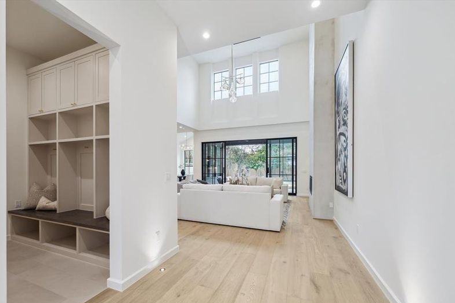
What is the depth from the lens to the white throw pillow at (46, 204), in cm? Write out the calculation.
Opposite edges: (36, 205), (57, 206)
Physical size across the view: about 31.0 cm
Size in pixels = sqrt((57 - 36)^2 + (206 - 205)^2) = 21 px
Focal length: about 210 px
Depth = focal length * physical size / size in pixels = 210 * 31.0 / 21 = 310.0 cm
